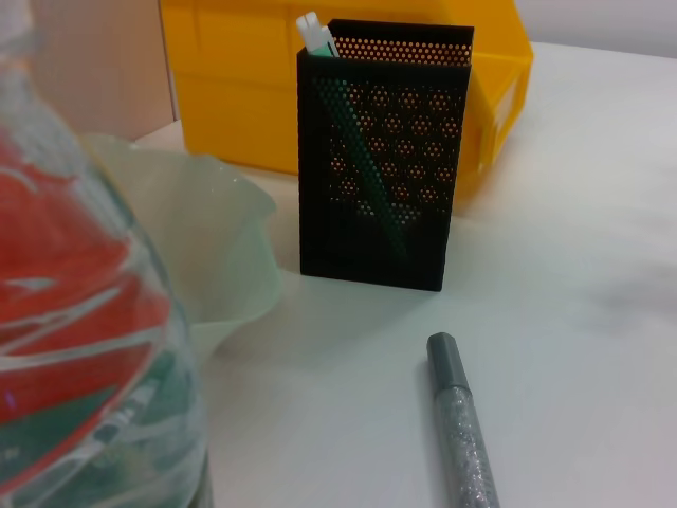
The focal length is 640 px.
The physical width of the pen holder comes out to 7.0cm.
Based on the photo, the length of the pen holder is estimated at 12.9cm.
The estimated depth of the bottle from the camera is 9.2cm.
